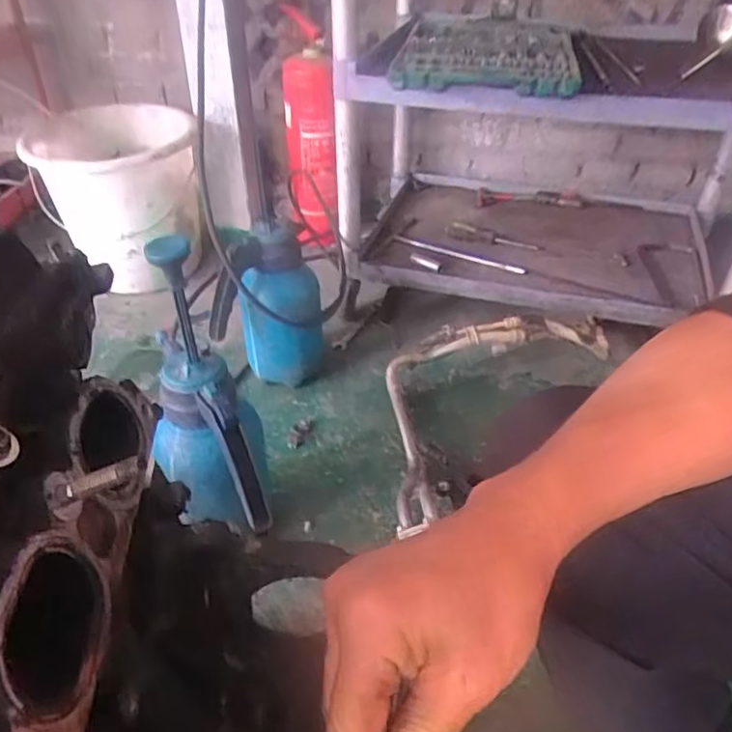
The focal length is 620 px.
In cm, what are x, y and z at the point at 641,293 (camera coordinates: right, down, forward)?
(48.0, -12.7, 108.3)

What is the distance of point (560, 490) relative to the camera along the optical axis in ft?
0.891

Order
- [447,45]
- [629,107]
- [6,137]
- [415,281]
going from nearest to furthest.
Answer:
[629,107]
[447,45]
[415,281]
[6,137]

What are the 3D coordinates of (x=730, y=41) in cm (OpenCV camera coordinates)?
(53.0, -47.3, 90.0)

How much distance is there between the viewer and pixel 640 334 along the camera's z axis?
1149 millimetres

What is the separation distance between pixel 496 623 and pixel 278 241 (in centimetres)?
76.9

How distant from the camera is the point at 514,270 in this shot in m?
1.145

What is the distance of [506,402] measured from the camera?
3.515ft

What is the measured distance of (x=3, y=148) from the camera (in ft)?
4.943

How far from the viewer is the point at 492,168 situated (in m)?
1.503

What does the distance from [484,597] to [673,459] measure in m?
0.122

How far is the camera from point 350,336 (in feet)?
3.819

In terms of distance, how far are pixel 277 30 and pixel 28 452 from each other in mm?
1312

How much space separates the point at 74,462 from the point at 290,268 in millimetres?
725

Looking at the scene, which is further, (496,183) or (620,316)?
(496,183)

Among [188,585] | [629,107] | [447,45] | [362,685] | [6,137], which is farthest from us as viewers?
[6,137]

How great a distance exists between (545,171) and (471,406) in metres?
0.727

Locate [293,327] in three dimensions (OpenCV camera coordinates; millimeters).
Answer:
(-117, -61, 987)

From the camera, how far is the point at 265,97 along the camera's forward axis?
134.6 cm

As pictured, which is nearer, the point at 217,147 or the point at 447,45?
the point at 447,45

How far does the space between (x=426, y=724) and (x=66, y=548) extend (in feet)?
0.485

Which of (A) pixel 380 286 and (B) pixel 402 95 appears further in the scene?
(A) pixel 380 286

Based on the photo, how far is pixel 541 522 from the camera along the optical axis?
261 mm
